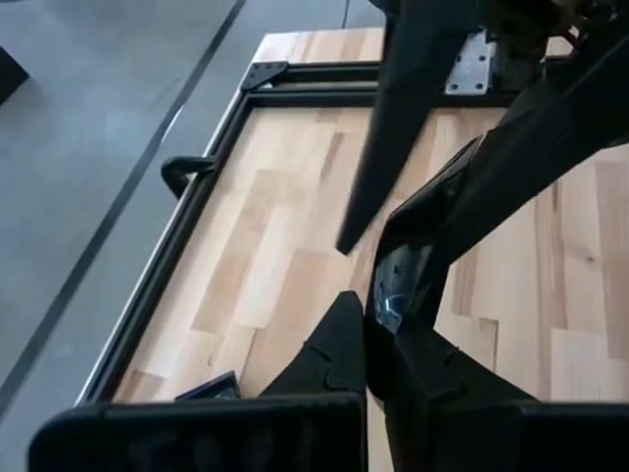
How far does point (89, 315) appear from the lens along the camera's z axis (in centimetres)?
161.2

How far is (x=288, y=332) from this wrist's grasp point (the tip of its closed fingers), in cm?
33.0

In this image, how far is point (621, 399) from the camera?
1.054 feet

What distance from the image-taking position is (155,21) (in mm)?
2733

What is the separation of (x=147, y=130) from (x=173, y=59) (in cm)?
55.5

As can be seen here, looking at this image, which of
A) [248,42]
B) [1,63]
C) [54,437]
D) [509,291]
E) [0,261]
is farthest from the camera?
[1,63]

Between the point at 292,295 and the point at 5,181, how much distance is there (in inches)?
93.02

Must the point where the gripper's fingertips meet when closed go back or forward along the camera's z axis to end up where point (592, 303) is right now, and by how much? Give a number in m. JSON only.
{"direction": "forward", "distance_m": 0.256}

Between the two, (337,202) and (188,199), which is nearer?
(337,202)

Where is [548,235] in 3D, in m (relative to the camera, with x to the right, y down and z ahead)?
(0.234, -0.001, 0.410)

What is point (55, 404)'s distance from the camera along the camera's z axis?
1444mm

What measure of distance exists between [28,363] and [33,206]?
82.7 cm

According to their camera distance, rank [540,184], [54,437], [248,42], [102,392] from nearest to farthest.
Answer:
[54,437] < [540,184] < [102,392] < [248,42]

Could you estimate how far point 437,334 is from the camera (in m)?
0.08

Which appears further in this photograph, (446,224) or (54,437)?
(446,224)

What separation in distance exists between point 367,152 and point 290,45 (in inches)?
26.75

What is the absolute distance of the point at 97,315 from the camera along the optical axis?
160.3cm

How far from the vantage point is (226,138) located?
591 mm

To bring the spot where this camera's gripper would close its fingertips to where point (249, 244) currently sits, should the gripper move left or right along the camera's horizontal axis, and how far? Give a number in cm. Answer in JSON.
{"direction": "left", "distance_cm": 9.0}

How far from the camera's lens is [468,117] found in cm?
51.9

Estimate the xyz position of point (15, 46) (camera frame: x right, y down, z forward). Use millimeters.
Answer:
(-2052, -1300, 2999)

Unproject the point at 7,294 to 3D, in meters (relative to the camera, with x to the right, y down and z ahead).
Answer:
(-1.255, 0.239, 1.780)

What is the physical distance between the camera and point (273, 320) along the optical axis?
43.9 centimetres

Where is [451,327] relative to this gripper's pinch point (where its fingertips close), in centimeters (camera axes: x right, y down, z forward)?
(11.2, 6.5, 27.9)

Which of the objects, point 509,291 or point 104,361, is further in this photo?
point 104,361

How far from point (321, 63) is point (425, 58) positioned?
1.917 ft

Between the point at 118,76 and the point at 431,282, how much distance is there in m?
2.81
